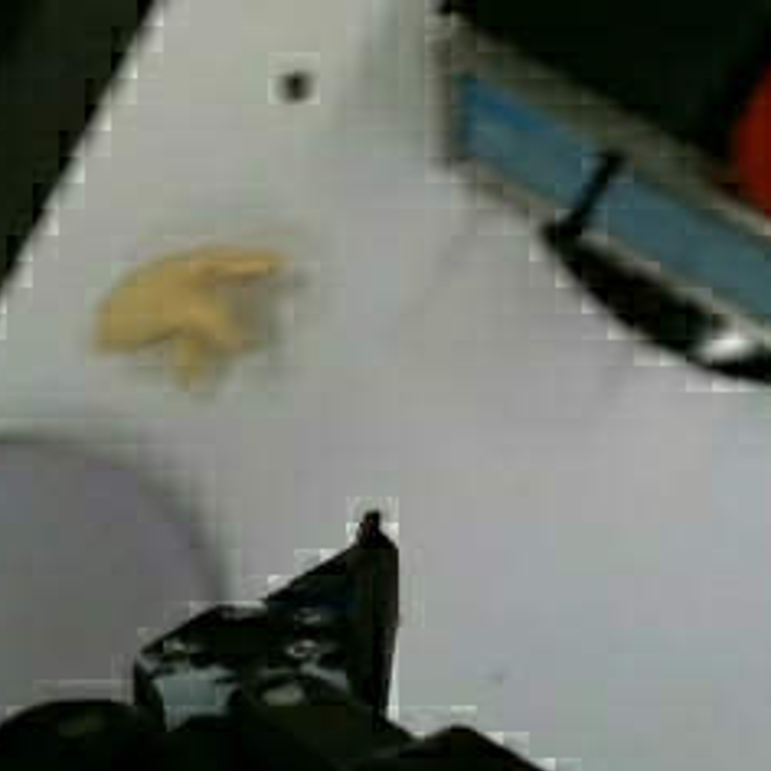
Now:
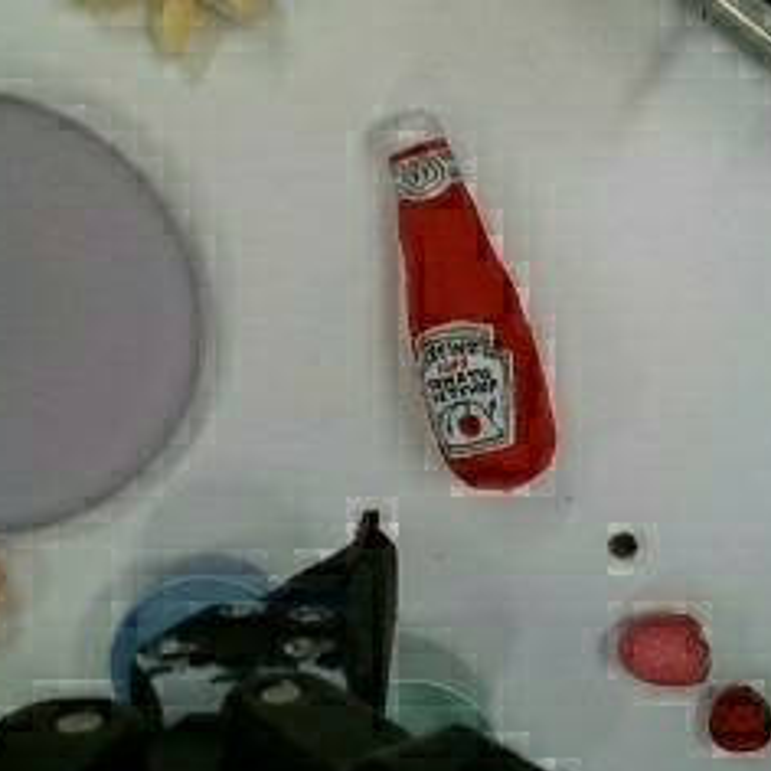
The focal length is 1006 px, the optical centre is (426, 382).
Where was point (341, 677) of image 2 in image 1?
on the gripper
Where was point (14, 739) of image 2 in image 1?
on the gripper
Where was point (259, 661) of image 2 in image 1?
on the gripper
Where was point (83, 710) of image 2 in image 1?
on the gripper
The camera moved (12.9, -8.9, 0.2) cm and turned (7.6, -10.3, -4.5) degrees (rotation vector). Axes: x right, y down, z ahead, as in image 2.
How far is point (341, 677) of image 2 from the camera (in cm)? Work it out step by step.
Same point in image 1: it moves with the camera, so can't triangulate
Estimated depth ~ 11.1 cm
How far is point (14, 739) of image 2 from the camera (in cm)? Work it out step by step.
Same point in image 1: it moves with the camera, so can't triangulate
Estimated depth ~ 9.5 cm
